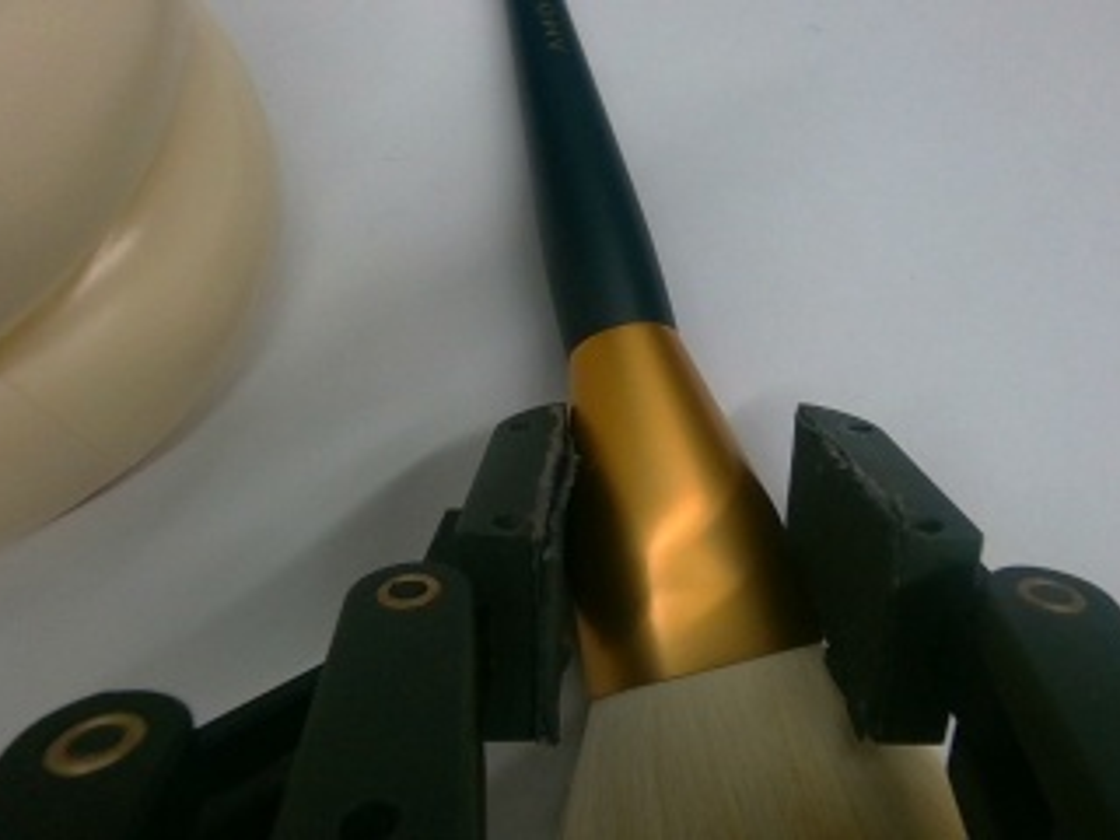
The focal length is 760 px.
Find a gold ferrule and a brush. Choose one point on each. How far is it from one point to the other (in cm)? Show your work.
Gold ferrule: pixel (691, 603), depth ≈ 8.0 cm
Brush: pixel (722, 754), depth ≈ 7.1 cm
Offset across the image ≈ 1.2 cm
Depth offset = 8.0 - 7.1 = 0.9 cm
Straight-line distance = √(offset across the image² + depth offset²) = √(1.2² + 0.9²) = 1.5 cm
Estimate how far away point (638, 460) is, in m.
0.09
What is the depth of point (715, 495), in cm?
8.5
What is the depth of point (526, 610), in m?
0.07
